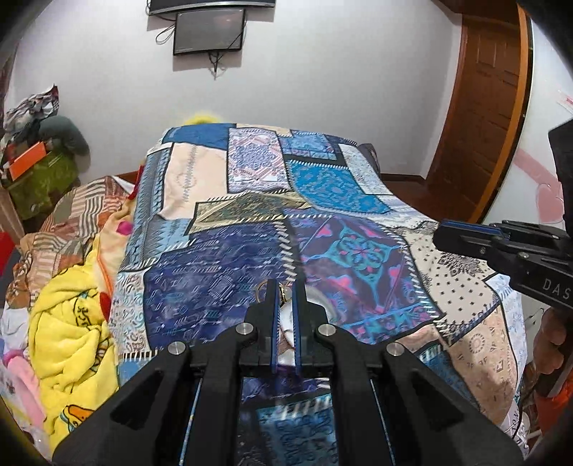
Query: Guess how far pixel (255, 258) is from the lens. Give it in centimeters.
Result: 28.3 cm
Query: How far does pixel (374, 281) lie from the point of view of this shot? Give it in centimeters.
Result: 28.6 cm
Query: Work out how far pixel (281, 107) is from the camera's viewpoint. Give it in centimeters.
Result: 127.5 cm
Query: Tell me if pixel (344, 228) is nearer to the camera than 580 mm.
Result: yes
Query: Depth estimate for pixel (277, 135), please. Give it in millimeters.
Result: 731 mm
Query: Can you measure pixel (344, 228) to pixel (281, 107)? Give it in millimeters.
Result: 1228 mm
